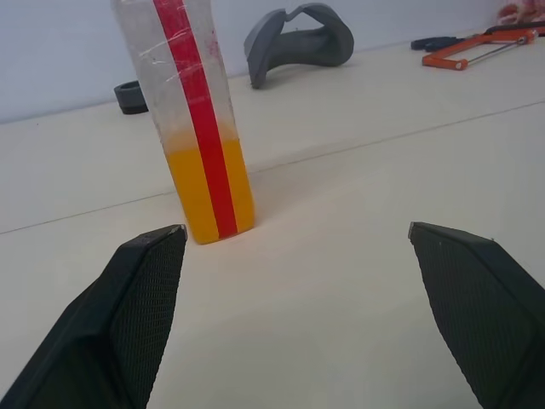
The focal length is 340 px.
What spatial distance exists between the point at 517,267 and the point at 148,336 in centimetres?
7.9

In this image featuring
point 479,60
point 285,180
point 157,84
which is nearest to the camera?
point 157,84

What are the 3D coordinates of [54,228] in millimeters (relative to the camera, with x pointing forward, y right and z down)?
(245, -161, 14)

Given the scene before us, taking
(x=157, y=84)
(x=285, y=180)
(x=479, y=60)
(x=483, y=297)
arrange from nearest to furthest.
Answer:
(x=483, y=297)
(x=157, y=84)
(x=285, y=180)
(x=479, y=60)

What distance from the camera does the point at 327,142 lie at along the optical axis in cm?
30.0

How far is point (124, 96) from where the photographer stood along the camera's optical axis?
471 millimetres

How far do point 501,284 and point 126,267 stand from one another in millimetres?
75

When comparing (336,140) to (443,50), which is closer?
(336,140)

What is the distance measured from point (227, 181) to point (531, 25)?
2.017ft

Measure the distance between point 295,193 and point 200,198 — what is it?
0.243 ft

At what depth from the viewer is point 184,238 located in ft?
0.333

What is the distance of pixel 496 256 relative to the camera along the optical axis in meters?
0.072

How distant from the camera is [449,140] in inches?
10.55

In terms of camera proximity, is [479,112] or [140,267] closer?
[140,267]

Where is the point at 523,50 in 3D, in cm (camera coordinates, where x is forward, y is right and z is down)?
(47.0, 35.7, -22.8)

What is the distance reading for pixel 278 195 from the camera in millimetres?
240

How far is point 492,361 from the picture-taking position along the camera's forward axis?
2.63 inches

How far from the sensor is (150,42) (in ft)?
0.494

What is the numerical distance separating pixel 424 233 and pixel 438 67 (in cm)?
45.5

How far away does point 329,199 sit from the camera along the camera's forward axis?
0.226 meters

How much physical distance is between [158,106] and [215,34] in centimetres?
4.4

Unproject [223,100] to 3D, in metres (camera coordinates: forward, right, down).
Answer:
(0.171, -0.025, -0.056)

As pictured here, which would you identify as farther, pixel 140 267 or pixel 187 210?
pixel 187 210
